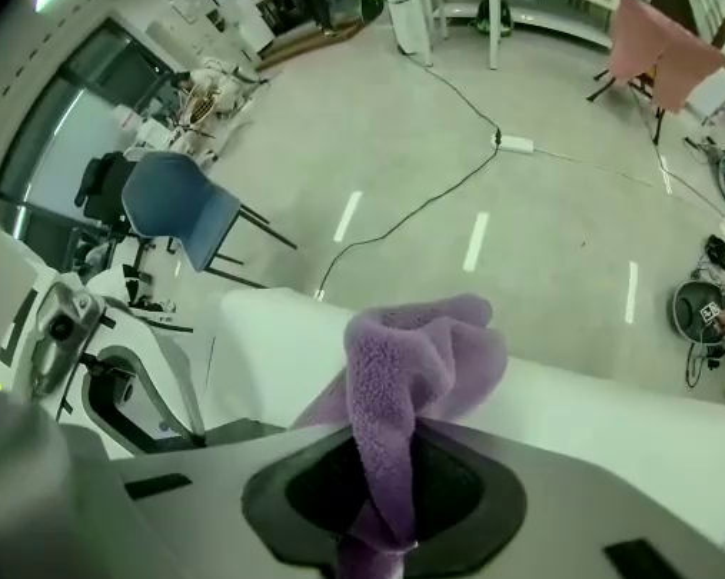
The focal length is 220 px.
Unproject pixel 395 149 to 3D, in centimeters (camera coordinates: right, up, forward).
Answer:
(17.6, 84.1, 117.9)

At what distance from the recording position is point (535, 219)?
0.819m

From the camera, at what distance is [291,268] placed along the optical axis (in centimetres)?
126.4

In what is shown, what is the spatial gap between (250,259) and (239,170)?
39.25 inches

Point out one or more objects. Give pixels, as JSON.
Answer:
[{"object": "cloth", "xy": [416, 363]}, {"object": "table", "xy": [617, 406]}]

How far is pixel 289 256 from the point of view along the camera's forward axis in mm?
1284

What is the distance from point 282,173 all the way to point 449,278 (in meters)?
1.386

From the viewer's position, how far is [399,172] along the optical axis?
3.715 feet

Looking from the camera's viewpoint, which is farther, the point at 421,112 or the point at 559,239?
the point at 421,112

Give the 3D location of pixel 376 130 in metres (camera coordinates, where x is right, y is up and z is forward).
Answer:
(0.068, 1.045, 1.271)

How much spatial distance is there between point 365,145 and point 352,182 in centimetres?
30.1

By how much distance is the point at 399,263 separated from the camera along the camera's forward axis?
1.030 m

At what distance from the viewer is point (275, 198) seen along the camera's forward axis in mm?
1451

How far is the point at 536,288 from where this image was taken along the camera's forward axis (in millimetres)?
775

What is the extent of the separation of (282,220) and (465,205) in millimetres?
1094

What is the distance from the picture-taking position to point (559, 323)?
704 millimetres
